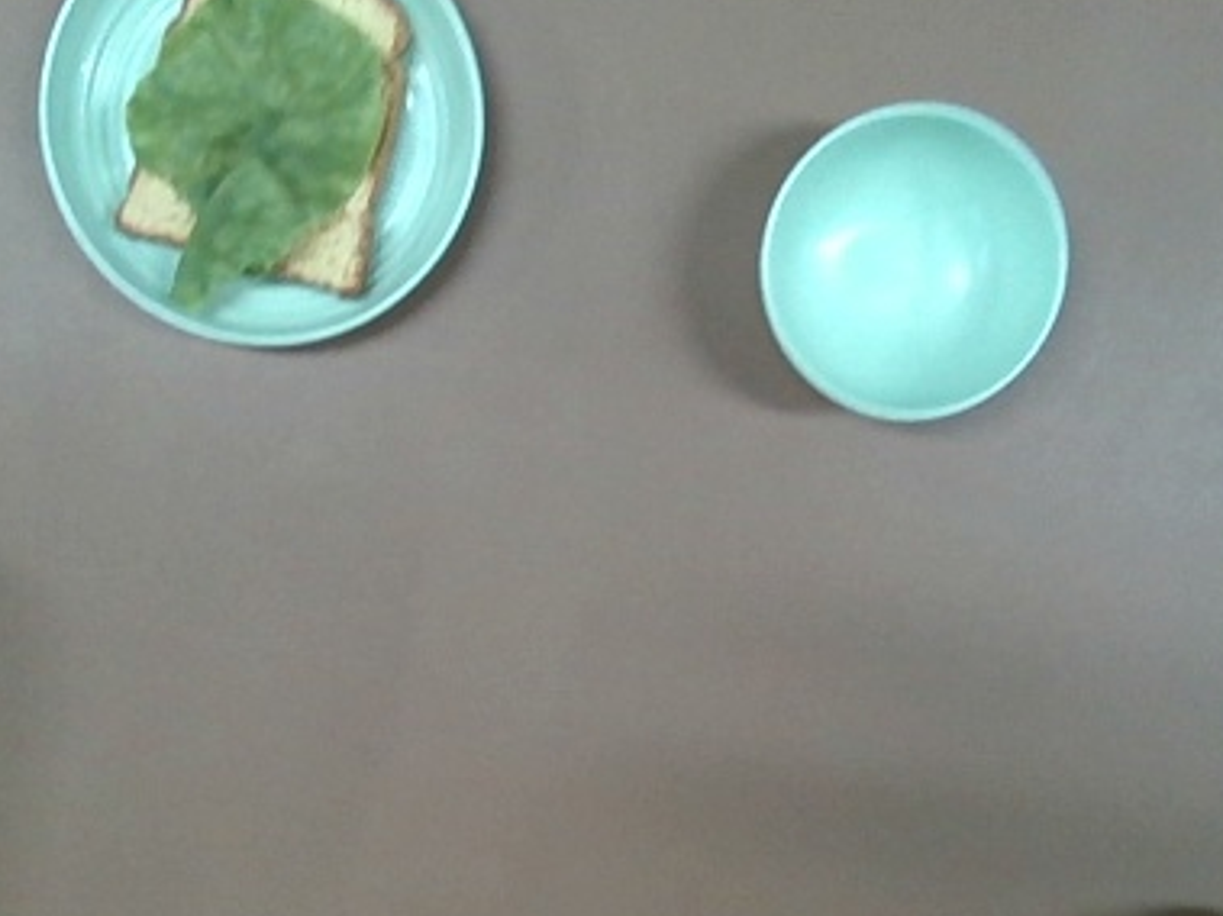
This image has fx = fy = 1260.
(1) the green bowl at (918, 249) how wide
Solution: 134 millimetres.
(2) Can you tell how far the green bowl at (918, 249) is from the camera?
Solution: 589 millimetres.
